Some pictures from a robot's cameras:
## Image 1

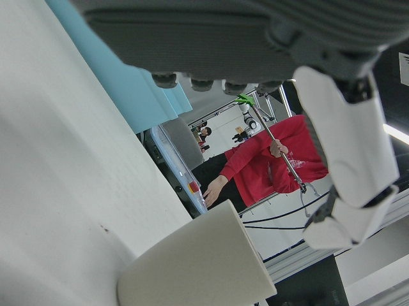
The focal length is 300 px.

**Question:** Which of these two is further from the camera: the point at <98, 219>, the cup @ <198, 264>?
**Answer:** the point at <98, 219>

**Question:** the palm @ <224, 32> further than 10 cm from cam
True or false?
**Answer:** false

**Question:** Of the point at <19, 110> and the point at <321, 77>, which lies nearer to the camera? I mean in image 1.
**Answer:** the point at <321, 77>

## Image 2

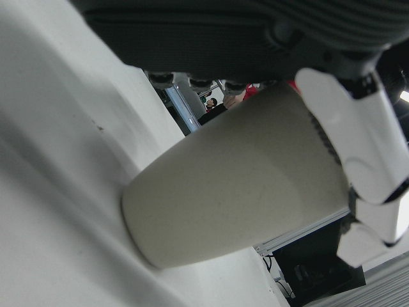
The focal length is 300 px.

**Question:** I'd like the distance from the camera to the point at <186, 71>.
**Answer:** 9 cm

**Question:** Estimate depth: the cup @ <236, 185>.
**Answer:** 12 cm

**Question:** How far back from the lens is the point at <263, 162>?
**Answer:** 11 cm

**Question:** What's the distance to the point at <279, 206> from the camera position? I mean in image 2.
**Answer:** 12 cm

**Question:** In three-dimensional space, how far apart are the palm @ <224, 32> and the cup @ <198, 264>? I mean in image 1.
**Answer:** 17 cm

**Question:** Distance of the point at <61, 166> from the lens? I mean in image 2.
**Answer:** 13 cm

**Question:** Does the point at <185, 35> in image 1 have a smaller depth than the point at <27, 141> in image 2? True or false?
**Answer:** true

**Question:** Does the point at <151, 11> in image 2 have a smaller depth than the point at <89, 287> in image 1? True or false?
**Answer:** true

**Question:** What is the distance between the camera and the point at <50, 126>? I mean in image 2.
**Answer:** 13 cm

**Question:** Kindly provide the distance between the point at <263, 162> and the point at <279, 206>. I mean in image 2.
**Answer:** 2 cm

